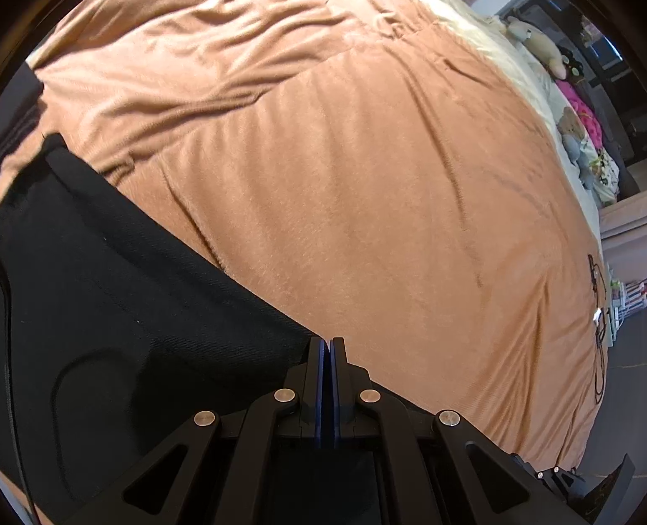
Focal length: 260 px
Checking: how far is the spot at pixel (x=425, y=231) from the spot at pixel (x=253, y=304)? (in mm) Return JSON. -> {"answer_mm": 142}
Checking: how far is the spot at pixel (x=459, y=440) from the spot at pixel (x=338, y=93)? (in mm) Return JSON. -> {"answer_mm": 249}
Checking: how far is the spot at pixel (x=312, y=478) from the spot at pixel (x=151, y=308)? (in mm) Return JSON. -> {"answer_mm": 129}
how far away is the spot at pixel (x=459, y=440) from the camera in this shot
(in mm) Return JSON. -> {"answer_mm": 52}
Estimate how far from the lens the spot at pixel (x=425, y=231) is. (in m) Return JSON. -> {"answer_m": 0.192}
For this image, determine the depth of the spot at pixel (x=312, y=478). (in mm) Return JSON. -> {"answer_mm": 108}
